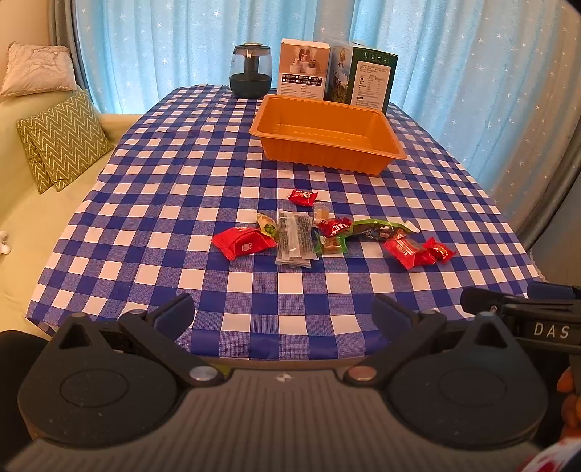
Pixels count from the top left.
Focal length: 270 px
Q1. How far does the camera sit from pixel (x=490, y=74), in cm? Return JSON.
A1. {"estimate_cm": 67.6}

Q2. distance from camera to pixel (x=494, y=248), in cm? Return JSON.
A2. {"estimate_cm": 37.1}

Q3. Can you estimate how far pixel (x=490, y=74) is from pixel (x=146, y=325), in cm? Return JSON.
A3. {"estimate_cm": 120.6}

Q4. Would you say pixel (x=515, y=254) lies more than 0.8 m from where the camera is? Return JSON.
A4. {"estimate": false}

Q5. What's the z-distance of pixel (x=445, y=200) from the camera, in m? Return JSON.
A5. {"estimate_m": 0.459}

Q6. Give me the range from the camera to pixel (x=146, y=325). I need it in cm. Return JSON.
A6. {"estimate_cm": 7.9}

